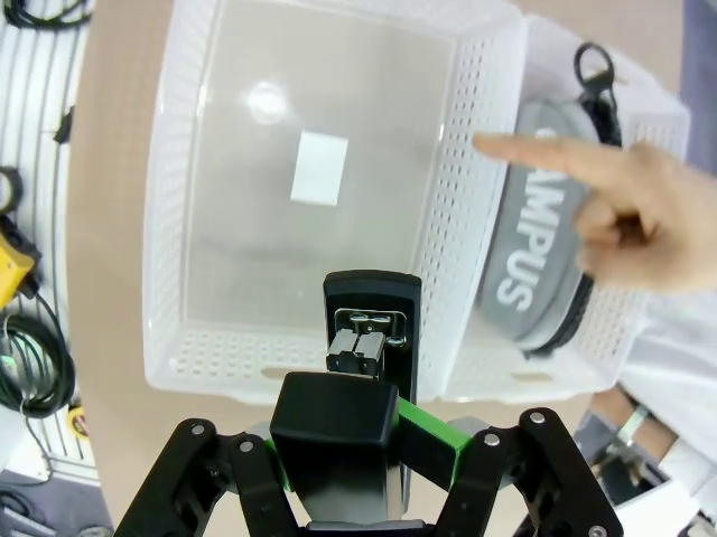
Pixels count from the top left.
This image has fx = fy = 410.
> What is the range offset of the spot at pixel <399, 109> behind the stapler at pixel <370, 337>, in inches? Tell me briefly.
Roughly 6.8 inches.
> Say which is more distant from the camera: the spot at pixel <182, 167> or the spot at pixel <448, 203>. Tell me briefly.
The spot at pixel <448, 203> is deeper.
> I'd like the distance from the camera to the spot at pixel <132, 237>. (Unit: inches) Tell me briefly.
Maybe 11.1 inches.
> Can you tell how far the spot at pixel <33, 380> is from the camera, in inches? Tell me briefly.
About 15.9 inches.
